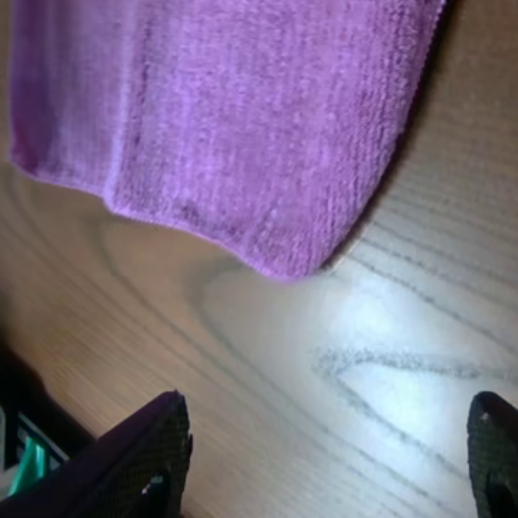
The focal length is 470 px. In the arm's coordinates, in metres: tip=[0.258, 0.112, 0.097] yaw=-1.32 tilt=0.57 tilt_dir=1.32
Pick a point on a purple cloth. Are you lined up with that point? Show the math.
Purple cloth: at (210, 110)
Spot straight below the gripper: (459, 302)
Error right in the picture ≈ -0.132 m
Error up in the picture ≈ 0.084 m
Picture right, in the arm's axes = (cos(yaw), sin(yaw)) = (cos(-1.32), sin(-1.32)) = (0.248, -0.969)
Picture up, in the arm's axes = (-sin(yaw), cos(yaw)) = (0.969, 0.248)
Move = error right × picture right + error up × picture up = -0.132 × (0.248, -0.969) + 0.084 × (0.969, 0.248) = (0.049, 0.149) m
New position = tip + move = (0.258, 0.112) + (0.049, 0.149) = (0.307, 0.261) m
Length of the move = √(0.049² + 0.149²) = 0.157 m
Lined up (within 0.02 m)? 0.157 ≥ 0.02, so no
